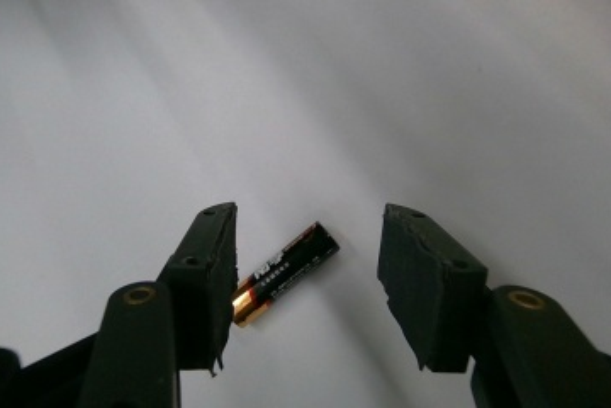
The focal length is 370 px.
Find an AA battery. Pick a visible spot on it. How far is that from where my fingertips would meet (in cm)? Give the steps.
Where the fingertips would meet: pixel (301, 232), depth ≈ 11.2 cm
AA battery: pixel (284, 274), depth ≈ 13.7 cm
Ahead = object depth - fingertip depth = 13.7 - 11.2 = 2.5 cm
Right of the fingertips ≈ -0.4 cm
Down from the fingertips ≈ 1.8 cm
Total distance = √(ahead² + right² + down²) = √(2.5² + (-0.4)² + 1.8²) = 3.1 cm
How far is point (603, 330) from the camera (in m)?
0.12
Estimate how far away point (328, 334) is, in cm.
13.9
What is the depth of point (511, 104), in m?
0.14
